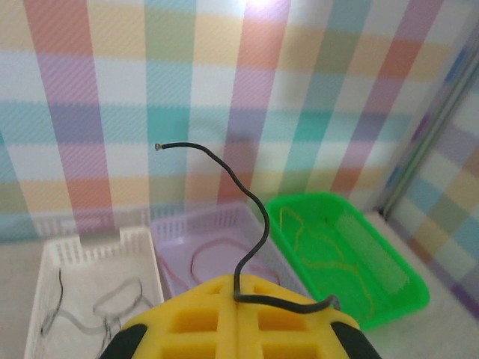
Q1. Counting pixel columns from the left edge, does the green basket near (x=340, y=257) come before the middle column?
A1. no

Q2. Which way, left or right, should the robot turn its wrist to bring the white basket near (x=95, y=265) to the middle of the picture?
A2. left

Q3. Counting pixel columns from the left edge, does the white basket near (x=95, y=265) come after the middle column?
A3. no

Q4. If the robot turns its camera a little to the right, does the green basket near (x=340, y=257) move toward the middle of the view?
A4. yes

